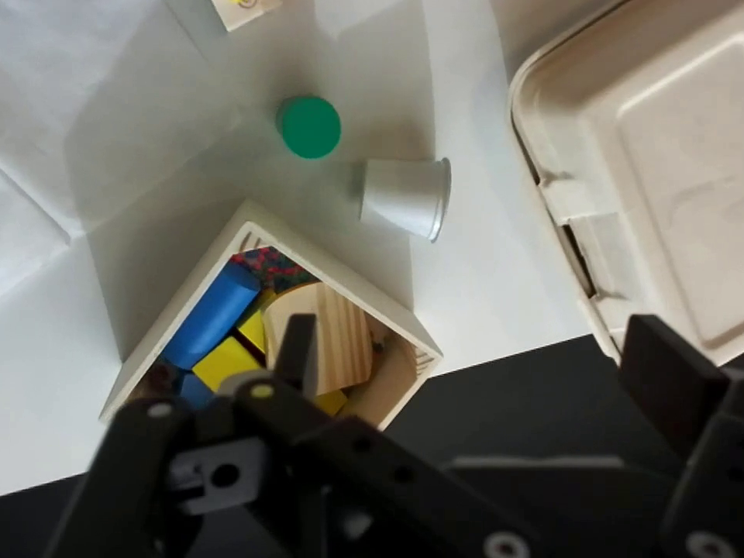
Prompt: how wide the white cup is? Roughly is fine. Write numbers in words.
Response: Five centimetres.

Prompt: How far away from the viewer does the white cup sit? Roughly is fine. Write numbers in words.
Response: Thirty-one centimetres.

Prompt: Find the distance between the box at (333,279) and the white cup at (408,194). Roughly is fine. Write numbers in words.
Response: Six centimetres.

